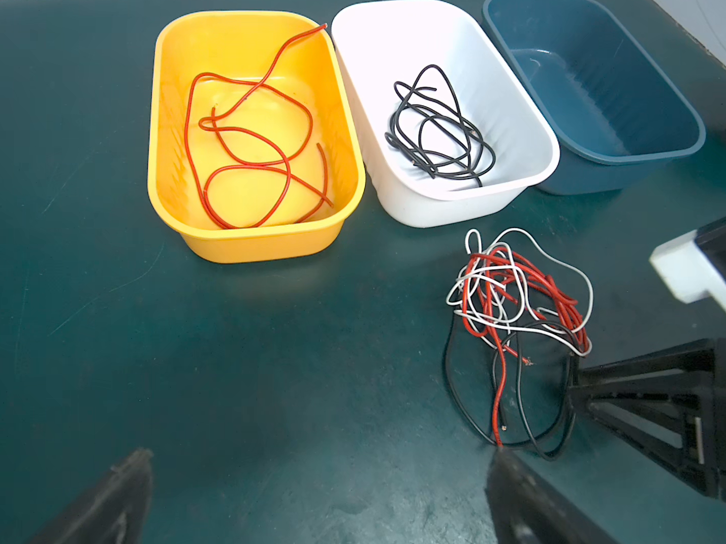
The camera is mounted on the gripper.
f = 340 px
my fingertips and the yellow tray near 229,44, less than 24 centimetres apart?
no
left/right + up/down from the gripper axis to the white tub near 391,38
9.4 centimetres to the right, then 14.3 centimetres up
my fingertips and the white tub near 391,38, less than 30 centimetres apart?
no
